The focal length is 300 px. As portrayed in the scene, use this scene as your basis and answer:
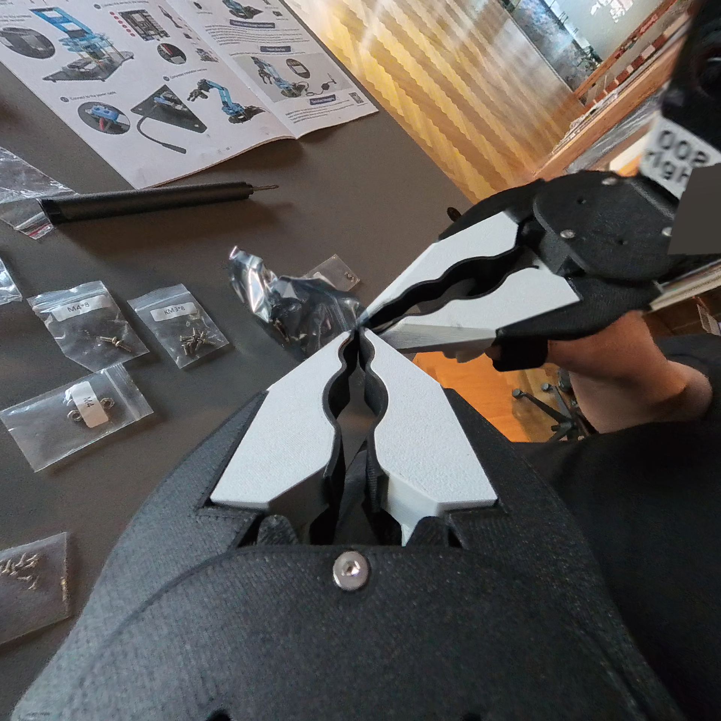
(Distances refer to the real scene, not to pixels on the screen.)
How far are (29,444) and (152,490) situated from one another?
2.72 inches

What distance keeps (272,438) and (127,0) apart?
49.8 centimetres

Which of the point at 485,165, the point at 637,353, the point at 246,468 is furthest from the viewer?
the point at 485,165

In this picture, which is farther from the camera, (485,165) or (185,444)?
(485,165)

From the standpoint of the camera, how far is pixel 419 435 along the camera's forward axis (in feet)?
0.261

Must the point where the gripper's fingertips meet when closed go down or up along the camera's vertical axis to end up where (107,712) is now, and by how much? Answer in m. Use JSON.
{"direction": "down", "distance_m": 0.058}

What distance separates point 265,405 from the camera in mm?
90

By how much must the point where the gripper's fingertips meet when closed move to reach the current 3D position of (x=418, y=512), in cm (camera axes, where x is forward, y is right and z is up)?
(-8.6, 1.3, -4.8)

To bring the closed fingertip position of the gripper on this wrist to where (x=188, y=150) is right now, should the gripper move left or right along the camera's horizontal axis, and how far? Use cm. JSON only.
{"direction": "left", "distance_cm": 16.6}

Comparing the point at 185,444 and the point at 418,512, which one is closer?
the point at 418,512

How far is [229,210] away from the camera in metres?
0.292

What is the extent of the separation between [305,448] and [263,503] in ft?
0.053

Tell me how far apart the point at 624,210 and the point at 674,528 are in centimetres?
16.6

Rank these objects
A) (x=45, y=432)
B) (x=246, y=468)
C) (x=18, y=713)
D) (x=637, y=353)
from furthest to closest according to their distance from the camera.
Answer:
(x=637, y=353), (x=45, y=432), (x=246, y=468), (x=18, y=713)

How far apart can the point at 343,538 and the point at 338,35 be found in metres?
3.987

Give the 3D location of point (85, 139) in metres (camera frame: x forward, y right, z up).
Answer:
(0.250, -0.227, 0.182)

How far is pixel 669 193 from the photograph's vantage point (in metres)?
0.145

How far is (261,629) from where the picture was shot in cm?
4.4

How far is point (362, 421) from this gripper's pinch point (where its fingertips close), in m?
0.145

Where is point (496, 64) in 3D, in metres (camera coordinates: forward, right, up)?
(4.722, 2.125, 4.623)

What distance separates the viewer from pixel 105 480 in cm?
18.2

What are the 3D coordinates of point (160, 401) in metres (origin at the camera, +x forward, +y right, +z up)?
(0.210, -0.139, -0.028)

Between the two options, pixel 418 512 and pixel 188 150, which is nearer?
pixel 418 512

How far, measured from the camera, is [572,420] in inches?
78.60

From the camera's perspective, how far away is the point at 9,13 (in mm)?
255

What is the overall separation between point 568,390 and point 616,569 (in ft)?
8.207

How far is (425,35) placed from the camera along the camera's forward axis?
3826mm
